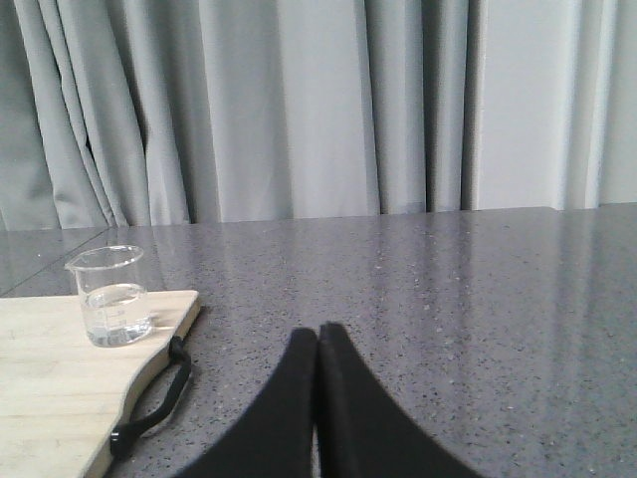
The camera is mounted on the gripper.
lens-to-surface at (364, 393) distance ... 0.08 meters
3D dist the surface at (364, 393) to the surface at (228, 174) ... 0.68 meters
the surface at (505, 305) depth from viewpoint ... 0.42 meters
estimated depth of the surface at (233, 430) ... 0.07 meters
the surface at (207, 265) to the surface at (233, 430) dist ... 0.50 meters
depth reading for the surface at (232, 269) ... 0.55 meters
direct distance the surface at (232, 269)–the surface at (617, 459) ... 0.40 meters
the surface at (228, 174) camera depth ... 0.74 meters
